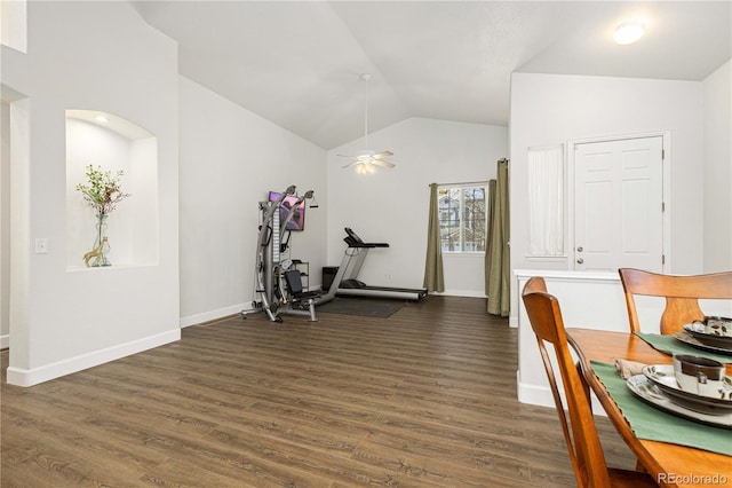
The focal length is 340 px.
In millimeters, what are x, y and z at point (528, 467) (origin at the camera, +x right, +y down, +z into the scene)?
(826, 1134, 1710)

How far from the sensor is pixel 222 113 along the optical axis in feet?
16.6

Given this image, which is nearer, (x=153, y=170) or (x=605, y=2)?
(x=605, y=2)

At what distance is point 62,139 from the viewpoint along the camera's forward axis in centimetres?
291

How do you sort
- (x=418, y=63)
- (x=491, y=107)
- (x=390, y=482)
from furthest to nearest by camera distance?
1. (x=491, y=107)
2. (x=418, y=63)
3. (x=390, y=482)

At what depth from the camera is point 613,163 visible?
3.87 metres

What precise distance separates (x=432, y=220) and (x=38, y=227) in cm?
591

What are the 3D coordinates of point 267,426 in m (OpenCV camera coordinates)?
(-0.62, 1.13, 2.10)

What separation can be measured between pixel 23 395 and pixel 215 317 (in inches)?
97.2

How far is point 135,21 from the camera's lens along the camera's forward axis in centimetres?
346

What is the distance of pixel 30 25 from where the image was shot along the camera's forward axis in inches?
106

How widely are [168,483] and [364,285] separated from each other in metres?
5.69

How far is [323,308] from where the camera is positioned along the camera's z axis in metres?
5.74

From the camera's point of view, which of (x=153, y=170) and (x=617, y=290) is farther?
(x=153, y=170)

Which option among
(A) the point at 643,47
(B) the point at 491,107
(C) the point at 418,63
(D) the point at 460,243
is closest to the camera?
(A) the point at 643,47

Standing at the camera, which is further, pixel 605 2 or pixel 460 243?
pixel 460 243

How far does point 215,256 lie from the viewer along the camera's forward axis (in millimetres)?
5004

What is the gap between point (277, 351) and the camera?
11.6 feet

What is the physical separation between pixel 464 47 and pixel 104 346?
15.7 ft

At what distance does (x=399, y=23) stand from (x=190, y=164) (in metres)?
3.18

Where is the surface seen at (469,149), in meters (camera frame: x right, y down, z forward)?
(2.11, -1.93, 6.88)

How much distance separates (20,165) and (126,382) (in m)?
1.96

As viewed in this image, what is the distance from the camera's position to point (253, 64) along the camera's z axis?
14.5 feet
